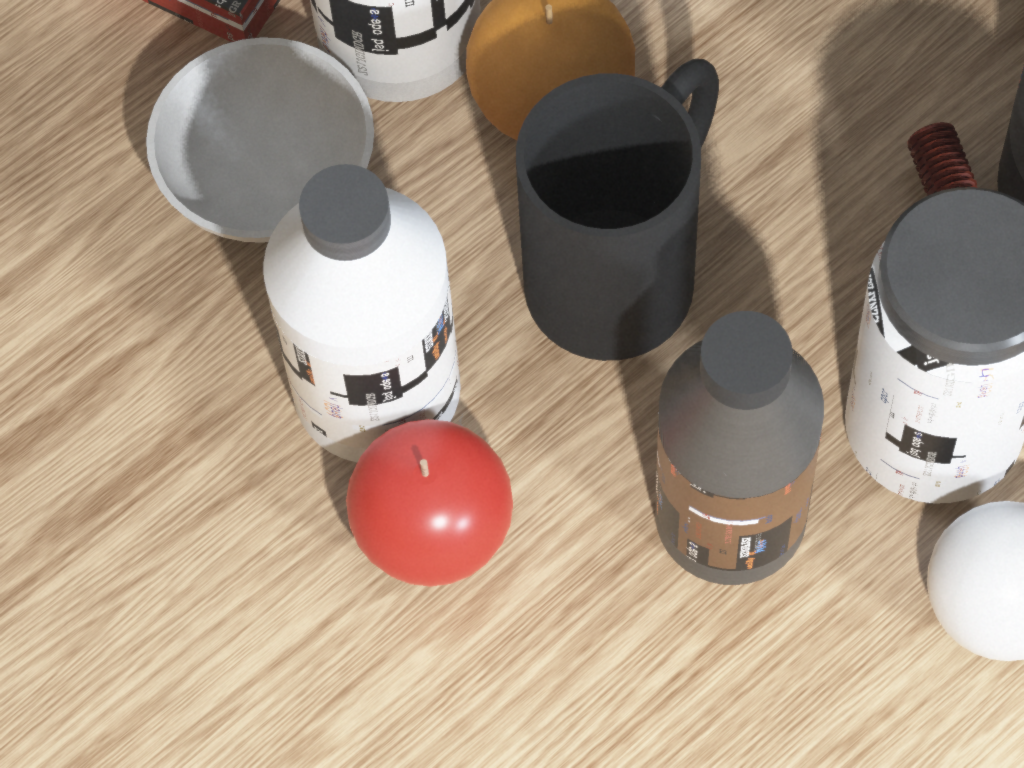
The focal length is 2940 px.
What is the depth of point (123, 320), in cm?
113.5
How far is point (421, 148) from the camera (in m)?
1.161
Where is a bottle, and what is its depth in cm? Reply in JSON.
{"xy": [737, 451], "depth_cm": 98.3}
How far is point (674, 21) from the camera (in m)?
1.182
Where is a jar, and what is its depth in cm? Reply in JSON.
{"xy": [943, 349], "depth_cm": 97.5}
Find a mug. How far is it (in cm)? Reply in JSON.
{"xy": [613, 181], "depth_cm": 112.1}
